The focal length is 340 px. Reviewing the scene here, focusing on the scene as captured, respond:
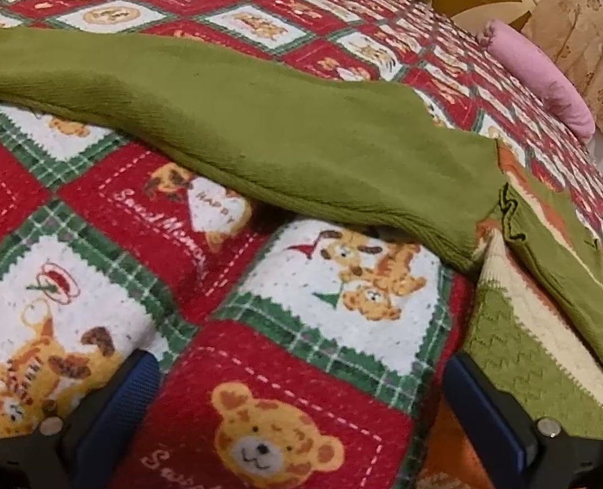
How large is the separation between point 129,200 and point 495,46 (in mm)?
1215

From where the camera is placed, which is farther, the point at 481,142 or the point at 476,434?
the point at 481,142

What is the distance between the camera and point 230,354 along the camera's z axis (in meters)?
0.093

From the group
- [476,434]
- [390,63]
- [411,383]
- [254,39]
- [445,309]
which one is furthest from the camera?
[390,63]

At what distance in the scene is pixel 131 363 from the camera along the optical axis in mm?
82

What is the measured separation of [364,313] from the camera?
0.384 feet

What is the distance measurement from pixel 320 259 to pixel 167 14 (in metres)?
0.246

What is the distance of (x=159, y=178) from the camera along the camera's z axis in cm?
12.3

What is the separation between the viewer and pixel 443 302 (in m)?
0.132

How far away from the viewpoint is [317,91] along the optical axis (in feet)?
0.642

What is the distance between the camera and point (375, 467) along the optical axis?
3.36 inches

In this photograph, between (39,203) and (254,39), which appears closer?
(39,203)

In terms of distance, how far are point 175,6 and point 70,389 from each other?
300 millimetres

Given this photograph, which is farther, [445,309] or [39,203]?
[445,309]

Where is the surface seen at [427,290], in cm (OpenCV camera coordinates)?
(5.1, 1.8, 13.0)

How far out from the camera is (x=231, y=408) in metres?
0.083

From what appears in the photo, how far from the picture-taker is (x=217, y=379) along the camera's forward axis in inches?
3.42

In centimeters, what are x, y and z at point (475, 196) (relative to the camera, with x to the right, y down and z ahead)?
(10.5, -3.0, 18.7)

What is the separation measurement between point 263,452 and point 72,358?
0.059 m

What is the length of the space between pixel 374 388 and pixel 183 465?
0.062 m

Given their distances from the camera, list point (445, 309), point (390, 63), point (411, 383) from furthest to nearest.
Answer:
point (390, 63) > point (445, 309) > point (411, 383)

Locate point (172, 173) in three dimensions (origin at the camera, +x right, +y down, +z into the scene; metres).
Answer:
(-0.051, -0.028, 0.126)
